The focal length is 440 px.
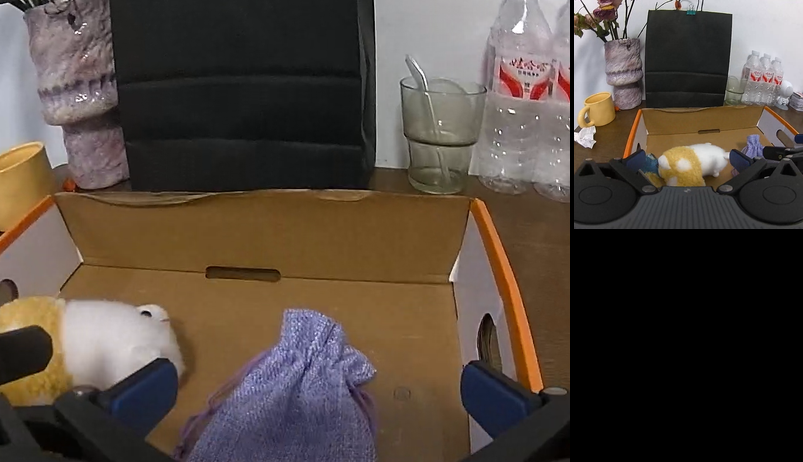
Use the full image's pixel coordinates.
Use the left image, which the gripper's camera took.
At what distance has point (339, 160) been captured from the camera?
382 millimetres

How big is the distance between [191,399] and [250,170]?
0.240 m

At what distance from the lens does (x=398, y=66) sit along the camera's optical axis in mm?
431

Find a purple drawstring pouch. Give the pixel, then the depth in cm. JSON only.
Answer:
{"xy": [296, 400], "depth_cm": 19.6}

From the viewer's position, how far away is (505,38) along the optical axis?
0.340 m

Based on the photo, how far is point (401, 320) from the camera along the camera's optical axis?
0.270 m

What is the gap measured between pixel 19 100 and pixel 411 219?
671 mm

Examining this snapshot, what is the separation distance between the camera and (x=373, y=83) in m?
0.402

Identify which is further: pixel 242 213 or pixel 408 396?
pixel 242 213

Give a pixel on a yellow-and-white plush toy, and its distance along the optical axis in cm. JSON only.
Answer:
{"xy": [97, 342], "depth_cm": 21.2}

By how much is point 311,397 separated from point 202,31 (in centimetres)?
32.3

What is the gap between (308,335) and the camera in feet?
0.689

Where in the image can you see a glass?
(440, 131)

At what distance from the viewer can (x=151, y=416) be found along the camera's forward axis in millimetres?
109

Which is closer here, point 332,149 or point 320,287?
point 320,287

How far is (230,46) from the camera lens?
363mm

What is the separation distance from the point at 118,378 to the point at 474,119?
0.359 meters

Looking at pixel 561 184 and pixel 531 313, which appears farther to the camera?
pixel 561 184

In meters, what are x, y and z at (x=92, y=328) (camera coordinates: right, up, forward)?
(-0.105, -0.051, 0.217)

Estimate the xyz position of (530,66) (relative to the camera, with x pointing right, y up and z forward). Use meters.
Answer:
(0.220, 0.156, 0.335)
